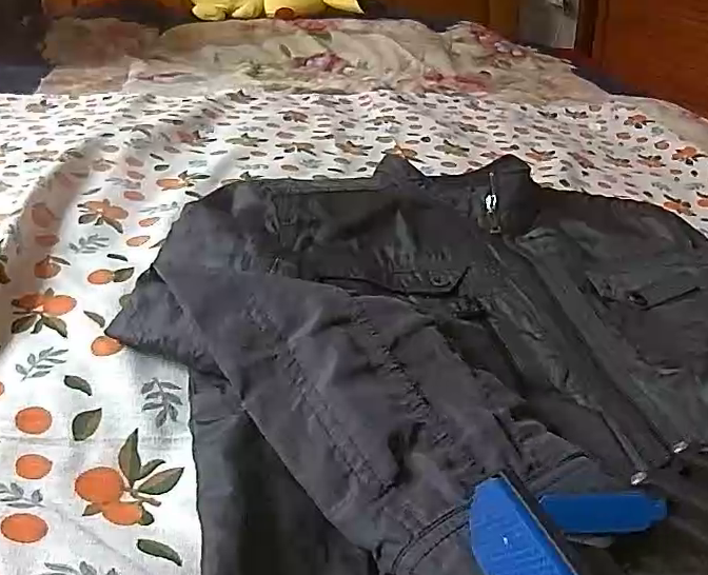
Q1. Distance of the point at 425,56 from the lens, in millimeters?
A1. Maybe 1556 mm.

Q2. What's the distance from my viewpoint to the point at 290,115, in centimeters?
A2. 97.0 cm.

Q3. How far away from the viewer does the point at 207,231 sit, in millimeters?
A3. Close to 471 mm.

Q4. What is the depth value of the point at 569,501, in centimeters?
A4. That's 25.4 cm.

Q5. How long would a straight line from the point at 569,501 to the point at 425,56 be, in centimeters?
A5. It comes to 146.3 cm.

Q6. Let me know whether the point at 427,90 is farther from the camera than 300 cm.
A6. Nope

